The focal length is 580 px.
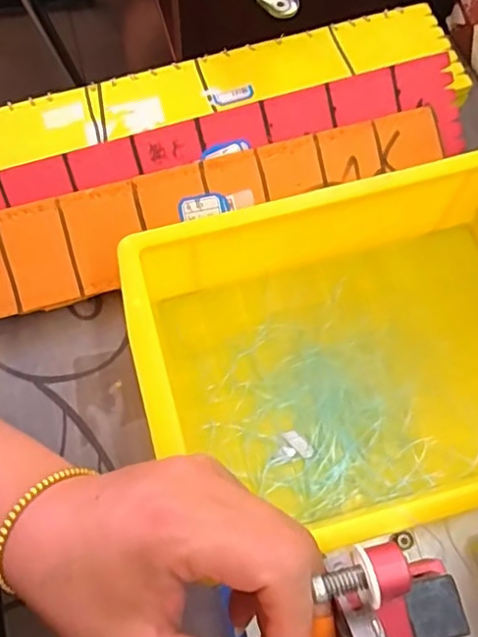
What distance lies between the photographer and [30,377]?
1.192 ft

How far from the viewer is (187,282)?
369mm

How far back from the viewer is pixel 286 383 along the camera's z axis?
0.36 metres

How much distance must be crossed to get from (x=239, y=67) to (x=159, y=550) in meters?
0.36

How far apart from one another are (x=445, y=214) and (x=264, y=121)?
13.2 centimetres

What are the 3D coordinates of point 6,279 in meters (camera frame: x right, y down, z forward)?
(-0.147, -0.025, 0.363)

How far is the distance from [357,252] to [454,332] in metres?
0.08

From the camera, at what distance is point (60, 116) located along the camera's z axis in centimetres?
41.3

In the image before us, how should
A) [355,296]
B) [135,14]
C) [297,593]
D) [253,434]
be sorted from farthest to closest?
[135,14] > [355,296] > [253,434] > [297,593]

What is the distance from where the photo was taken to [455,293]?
384 mm

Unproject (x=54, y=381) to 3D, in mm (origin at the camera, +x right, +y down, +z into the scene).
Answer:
(-117, 40, 363)

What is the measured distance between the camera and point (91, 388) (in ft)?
1.19

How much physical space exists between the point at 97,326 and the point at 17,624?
17.7cm

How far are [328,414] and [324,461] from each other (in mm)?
29

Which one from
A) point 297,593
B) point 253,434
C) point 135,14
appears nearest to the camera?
point 297,593

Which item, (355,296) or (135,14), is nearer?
(355,296)

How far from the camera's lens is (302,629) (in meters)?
0.19

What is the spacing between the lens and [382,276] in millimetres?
388

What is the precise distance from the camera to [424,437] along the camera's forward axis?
347 millimetres

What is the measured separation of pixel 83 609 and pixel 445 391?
0.24 metres

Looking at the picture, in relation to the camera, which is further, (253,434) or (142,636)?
(253,434)

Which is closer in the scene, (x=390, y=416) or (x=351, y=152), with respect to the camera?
(x=390, y=416)

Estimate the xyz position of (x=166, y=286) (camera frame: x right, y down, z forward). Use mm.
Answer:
(-46, -20, 366)
